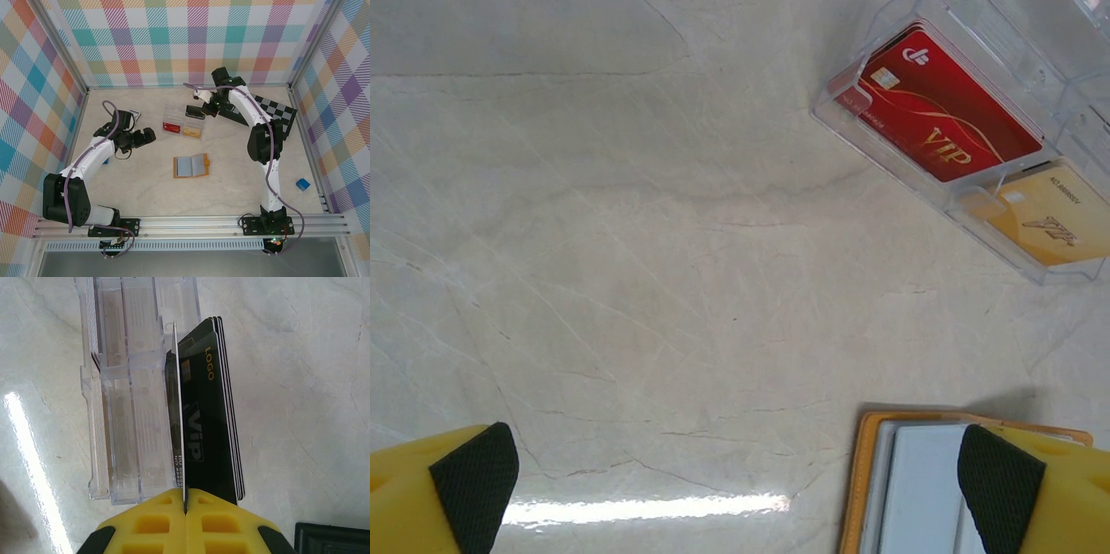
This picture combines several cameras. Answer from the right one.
Q1. The box at pixel x=1046, y=52: nearer than 70 cm to the end effector's fingertips? Reply YES or NO.
A1. YES

